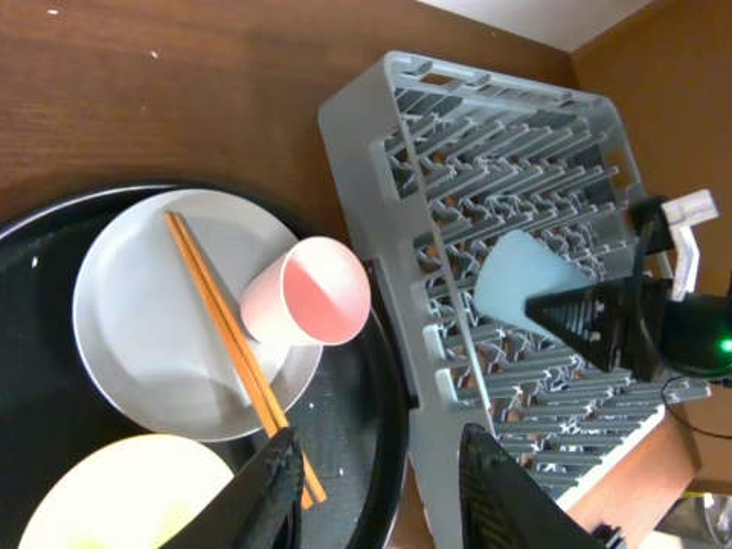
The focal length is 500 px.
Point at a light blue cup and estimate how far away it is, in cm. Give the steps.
Pixel: (525, 272)
Endpoints: (502, 321), (552, 251)
Apparent size = sqrt((552 - 502)^2 + (321 - 251)^2) = 86 px
Real size: about 7.3 cm
Distance from the camera = focal length * real size / apparent size = 500 * 7.3 / 86 = 42.4 cm
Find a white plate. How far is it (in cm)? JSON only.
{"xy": [151, 348], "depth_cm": 34.7}
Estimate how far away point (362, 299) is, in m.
0.37
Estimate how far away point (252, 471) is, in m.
0.07
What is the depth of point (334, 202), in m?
0.49
